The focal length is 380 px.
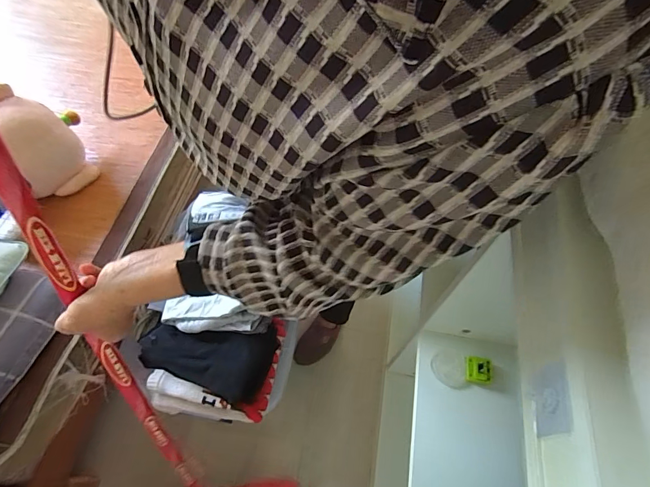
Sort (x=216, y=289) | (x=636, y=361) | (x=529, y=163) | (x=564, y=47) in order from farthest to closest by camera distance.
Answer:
1. (x=216, y=289)
2. (x=636, y=361)
3. (x=529, y=163)
4. (x=564, y=47)

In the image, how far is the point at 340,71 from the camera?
0.157 metres

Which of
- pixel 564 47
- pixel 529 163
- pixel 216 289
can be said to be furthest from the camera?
pixel 216 289

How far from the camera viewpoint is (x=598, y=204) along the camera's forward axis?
252 mm

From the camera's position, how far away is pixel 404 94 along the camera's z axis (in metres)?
0.142

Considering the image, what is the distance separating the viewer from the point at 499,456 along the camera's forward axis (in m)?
0.581

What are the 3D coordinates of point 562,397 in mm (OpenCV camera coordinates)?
(157, 102, 252)

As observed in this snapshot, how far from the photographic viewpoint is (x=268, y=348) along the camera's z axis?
725 millimetres

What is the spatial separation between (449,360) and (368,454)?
1.656ft

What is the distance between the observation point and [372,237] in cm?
26.4

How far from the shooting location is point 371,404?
1084mm

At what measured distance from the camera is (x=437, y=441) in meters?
0.618

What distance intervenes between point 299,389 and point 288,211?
0.870 meters

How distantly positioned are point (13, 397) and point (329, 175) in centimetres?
72.4

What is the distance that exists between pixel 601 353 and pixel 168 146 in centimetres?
95.2

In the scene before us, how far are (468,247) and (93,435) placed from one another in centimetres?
116.5

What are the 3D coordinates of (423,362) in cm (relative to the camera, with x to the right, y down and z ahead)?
(17.5, 21.2, 67.7)

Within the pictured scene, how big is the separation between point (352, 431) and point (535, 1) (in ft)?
3.630

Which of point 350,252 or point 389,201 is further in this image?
point 350,252

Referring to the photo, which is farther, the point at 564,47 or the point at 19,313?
the point at 19,313

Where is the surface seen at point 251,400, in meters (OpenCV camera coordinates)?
(-0.134, 0.286, 0.692)

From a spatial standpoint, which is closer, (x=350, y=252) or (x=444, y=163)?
(x=444, y=163)

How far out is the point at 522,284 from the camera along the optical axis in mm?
336
